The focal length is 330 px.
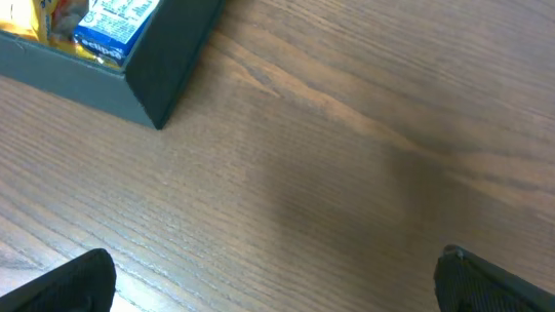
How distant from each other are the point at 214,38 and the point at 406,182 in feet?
0.624

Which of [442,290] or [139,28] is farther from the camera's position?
[139,28]

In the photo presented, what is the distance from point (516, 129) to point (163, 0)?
0.934ft

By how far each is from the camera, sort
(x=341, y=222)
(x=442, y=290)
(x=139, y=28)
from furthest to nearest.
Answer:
(x=341, y=222), (x=139, y=28), (x=442, y=290)

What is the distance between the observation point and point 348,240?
9.23 inches

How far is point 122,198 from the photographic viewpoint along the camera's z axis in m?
0.227

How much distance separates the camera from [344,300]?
222 millimetres

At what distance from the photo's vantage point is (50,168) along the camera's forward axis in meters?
0.228

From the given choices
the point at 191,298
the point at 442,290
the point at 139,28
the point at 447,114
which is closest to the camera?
the point at 442,290

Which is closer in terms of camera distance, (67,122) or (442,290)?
(442,290)

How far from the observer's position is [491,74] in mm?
290

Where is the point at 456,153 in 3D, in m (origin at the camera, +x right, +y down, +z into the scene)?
(0.140, -0.002, 0.263)

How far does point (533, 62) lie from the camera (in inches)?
11.75

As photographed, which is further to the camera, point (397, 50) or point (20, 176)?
point (397, 50)

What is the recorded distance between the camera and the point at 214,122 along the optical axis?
250 millimetres

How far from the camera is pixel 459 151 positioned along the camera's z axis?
0.866ft

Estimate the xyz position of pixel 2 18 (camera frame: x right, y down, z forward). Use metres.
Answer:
(-0.151, -0.075, 0.177)

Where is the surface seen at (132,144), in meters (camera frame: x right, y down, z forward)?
(-0.105, -0.009, 0.239)

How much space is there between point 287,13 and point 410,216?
7.62 inches

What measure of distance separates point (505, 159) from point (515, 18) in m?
0.145

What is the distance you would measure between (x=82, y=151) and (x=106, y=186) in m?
0.032

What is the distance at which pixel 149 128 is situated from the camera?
24.3 cm

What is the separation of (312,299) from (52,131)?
0.217 m
